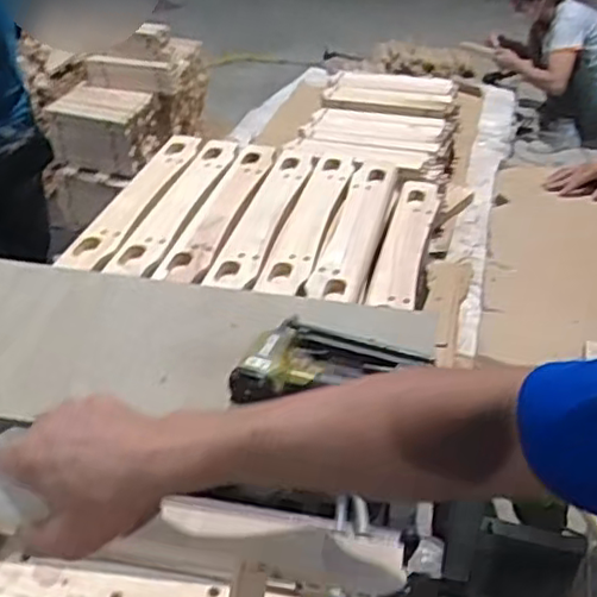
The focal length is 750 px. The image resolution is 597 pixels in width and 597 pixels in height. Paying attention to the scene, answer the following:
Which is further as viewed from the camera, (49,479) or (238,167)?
(238,167)

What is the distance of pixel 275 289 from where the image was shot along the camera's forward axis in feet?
3.502

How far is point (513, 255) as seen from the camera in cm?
128.0

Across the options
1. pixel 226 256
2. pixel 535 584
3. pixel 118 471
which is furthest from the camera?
pixel 535 584

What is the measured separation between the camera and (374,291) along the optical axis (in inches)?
42.24

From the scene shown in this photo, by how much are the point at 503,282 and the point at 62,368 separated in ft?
2.362

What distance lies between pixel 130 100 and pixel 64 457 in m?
2.335

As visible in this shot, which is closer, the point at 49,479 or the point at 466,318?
the point at 49,479

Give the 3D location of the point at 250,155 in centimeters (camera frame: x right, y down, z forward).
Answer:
(-8.9, -26.4, 139.6)

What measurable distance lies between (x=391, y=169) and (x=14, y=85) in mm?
795

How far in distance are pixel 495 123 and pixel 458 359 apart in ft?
3.064

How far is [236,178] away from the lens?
131.9cm

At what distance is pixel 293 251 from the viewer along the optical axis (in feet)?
3.663

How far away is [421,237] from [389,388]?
747 mm

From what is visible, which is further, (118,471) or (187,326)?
(187,326)

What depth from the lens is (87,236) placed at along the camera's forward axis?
1.145 metres

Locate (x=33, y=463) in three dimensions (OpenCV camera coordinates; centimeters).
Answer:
(-17.0, 10.6, 48.3)

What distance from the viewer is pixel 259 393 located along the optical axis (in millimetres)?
768

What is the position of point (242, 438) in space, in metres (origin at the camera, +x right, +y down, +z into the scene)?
(-0.036, 0.088, 0.470)

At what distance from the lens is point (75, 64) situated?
8.627ft

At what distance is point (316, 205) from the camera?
48.56 inches

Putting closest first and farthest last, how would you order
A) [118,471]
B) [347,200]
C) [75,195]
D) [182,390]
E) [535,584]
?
[118,471], [182,390], [347,200], [535,584], [75,195]

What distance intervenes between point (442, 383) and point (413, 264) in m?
0.690
